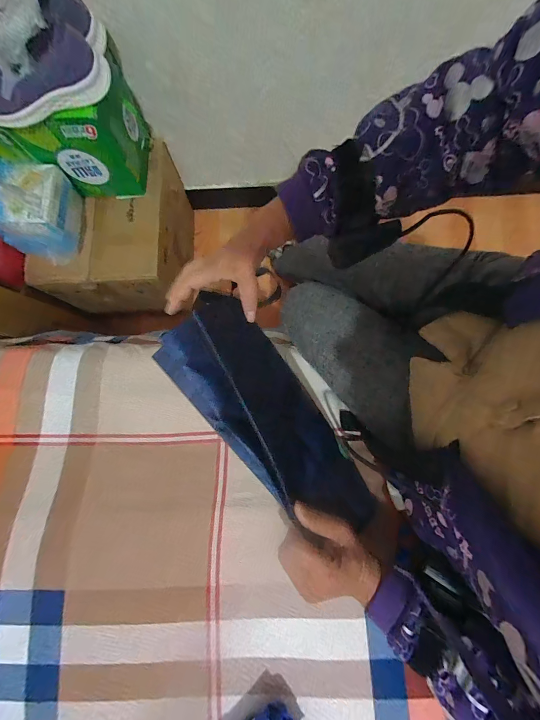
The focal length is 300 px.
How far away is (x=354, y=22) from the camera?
576 mm

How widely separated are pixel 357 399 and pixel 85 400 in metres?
0.448

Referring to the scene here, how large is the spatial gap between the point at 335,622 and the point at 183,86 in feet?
3.457

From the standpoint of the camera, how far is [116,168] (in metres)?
0.692

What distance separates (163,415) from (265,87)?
767 mm

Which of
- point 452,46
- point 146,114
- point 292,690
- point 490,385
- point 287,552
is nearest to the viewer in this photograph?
point 490,385

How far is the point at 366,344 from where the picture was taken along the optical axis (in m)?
0.445

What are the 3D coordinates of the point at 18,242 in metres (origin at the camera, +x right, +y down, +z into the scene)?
(-0.578, -0.269, 0.690)

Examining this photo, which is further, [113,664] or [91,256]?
[91,256]

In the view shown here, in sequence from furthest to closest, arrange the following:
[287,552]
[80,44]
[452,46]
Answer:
[452,46] → [80,44] → [287,552]

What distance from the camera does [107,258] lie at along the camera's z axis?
0.744 metres

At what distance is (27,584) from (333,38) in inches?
42.67

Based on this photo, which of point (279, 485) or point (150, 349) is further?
point (150, 349)

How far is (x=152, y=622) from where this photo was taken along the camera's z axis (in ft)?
1.366

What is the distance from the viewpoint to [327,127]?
0.789 metres

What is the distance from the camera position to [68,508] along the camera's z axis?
433mm

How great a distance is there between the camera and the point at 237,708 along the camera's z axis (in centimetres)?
39.6

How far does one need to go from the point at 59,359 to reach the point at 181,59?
0.658m

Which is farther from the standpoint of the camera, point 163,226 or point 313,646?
point 163,226

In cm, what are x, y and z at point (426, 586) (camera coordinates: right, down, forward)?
(17.1, 24.7, 32.8)

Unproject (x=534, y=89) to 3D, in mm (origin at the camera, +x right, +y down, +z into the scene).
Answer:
(171, -175, 195)

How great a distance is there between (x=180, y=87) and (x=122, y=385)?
0.686m

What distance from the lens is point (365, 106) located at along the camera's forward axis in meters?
0.725
